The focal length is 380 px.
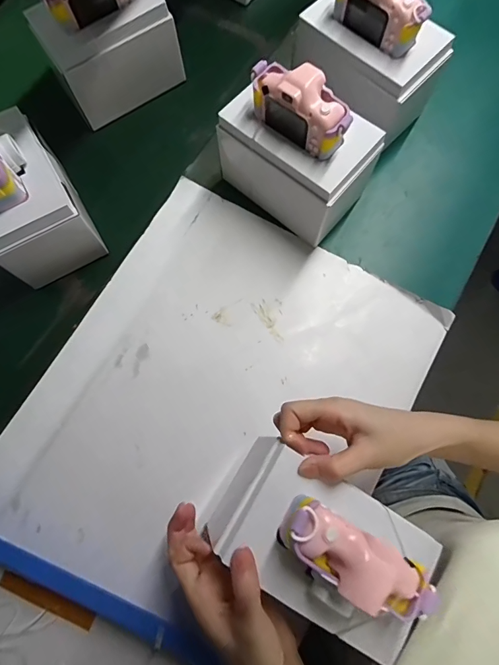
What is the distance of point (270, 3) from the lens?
0.533 m

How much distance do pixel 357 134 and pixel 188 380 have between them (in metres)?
0.293

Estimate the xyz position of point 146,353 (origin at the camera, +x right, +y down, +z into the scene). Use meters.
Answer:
(-0.111, 0.022, 0.409)

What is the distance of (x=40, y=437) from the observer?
38.4 cm

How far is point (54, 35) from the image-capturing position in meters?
0.418

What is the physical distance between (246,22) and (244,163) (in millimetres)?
258

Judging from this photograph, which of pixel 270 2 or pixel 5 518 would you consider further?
pixel 270 2

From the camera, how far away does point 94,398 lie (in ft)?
1.296

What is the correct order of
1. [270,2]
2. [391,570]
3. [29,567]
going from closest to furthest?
[391,570]
[29,567]
[270,2]

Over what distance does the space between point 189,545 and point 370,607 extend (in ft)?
0.434

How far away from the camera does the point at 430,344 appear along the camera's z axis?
15.97 inches

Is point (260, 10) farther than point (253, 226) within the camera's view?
Yes

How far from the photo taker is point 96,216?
46.7 centimetres

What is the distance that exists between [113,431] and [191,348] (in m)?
0.115

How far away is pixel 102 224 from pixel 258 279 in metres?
0.203

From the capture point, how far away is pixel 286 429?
0.286m

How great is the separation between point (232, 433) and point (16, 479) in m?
0.214

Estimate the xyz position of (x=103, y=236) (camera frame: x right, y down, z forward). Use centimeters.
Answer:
(-17.4, -11.5, 45.7)

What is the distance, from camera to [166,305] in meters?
0.422

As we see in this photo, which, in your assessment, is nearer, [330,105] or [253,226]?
[330,105]

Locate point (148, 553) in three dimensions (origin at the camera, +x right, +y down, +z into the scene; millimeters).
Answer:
(-92, 201, 348)

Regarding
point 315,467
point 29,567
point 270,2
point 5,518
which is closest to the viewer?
point 315,467

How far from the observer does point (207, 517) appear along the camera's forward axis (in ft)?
1.139
